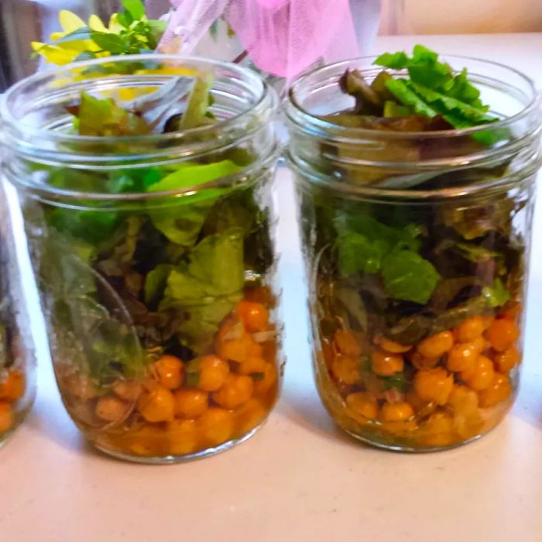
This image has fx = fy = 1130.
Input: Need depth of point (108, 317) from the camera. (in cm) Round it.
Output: 37
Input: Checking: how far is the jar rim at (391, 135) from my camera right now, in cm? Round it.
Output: 35
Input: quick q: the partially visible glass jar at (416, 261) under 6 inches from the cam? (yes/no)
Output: No.
